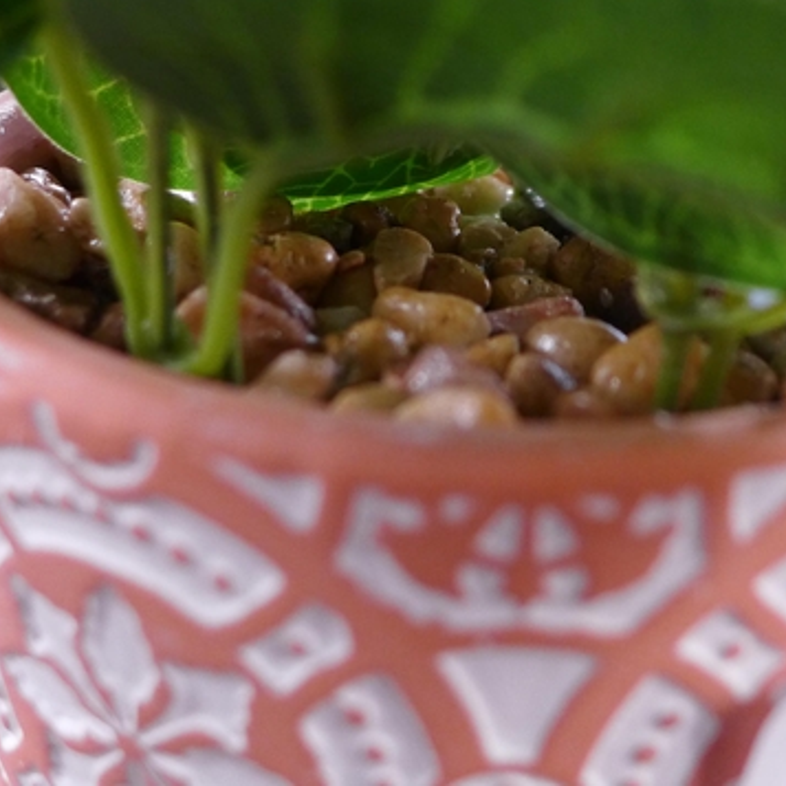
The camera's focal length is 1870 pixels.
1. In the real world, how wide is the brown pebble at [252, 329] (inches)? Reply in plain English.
I'd put it at 0.3 in.
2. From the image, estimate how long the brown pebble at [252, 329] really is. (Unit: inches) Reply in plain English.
0.6 in.
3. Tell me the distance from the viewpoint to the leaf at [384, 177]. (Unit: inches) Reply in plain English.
It's roughly 9.2 in from the lens.
